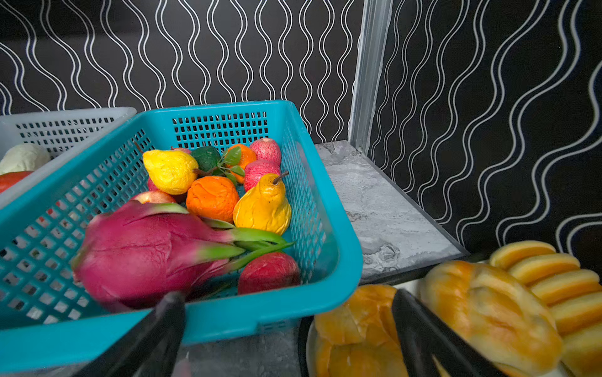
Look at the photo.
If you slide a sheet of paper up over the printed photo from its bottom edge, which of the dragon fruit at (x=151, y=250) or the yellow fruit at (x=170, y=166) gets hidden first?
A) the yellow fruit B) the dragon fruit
B
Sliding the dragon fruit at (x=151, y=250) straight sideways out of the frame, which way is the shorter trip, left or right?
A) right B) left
B
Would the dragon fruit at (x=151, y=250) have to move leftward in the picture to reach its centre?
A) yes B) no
B
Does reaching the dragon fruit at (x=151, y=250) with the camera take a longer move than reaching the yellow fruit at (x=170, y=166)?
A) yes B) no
B
